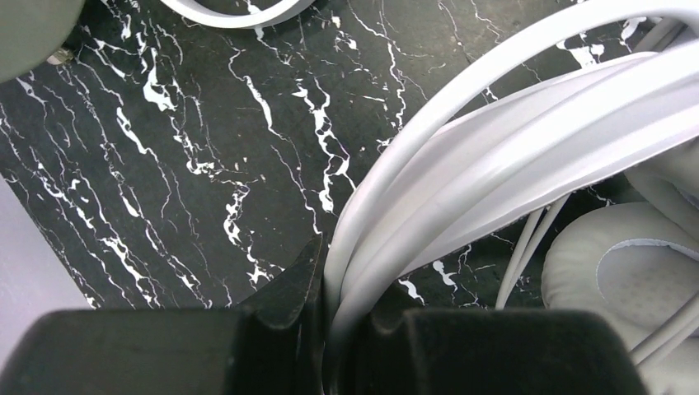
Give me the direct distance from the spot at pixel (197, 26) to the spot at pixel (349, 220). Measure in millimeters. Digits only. 297
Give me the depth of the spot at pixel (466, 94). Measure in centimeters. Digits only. 8.2
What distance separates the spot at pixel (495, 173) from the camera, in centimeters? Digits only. 7.3
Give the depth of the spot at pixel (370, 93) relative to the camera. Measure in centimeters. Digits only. 28.4
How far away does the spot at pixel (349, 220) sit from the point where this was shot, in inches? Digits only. 3.7
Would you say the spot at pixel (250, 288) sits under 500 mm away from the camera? Yes
